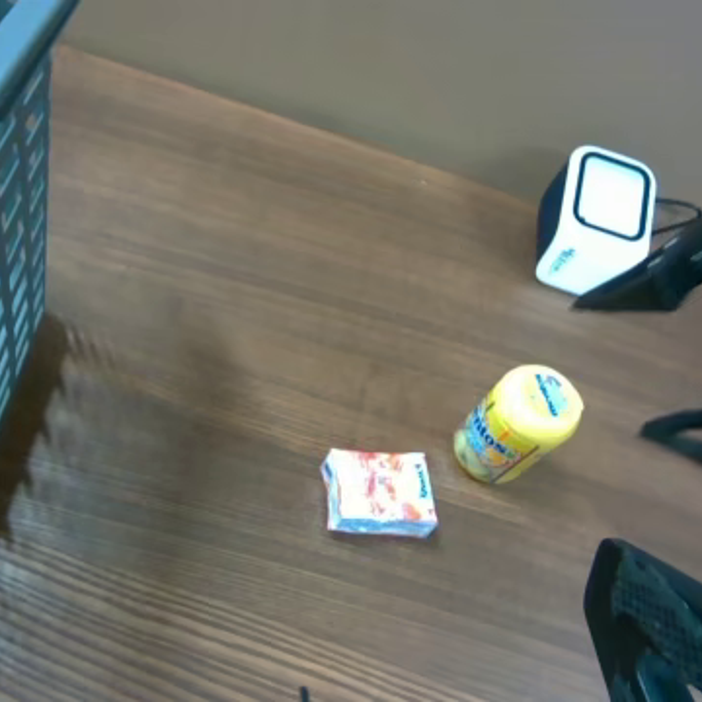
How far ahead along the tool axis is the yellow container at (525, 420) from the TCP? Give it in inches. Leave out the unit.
11.1
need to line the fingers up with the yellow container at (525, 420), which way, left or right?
right
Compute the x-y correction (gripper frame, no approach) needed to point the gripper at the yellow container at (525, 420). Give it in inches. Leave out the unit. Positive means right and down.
[6.6, 5.9]
